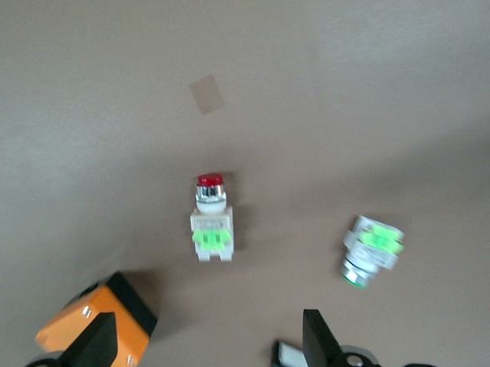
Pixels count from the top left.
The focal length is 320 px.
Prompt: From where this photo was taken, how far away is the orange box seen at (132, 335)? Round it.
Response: 31 cm

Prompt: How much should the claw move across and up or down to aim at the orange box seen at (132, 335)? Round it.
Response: 9 cm to the left, 8 cm down

